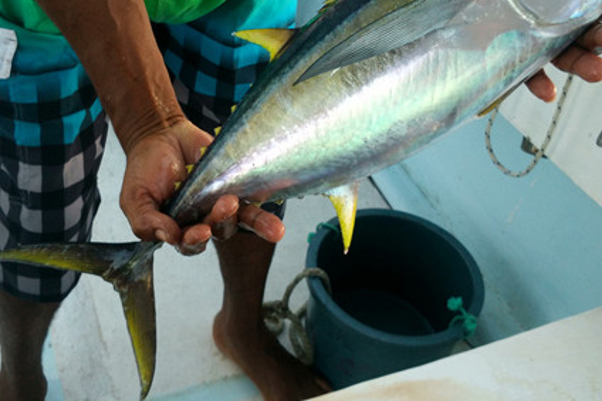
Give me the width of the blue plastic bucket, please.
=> About 0.28 metres.
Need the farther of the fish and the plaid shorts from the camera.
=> The plaid shorts.
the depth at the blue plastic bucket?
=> About 1.70 metres.
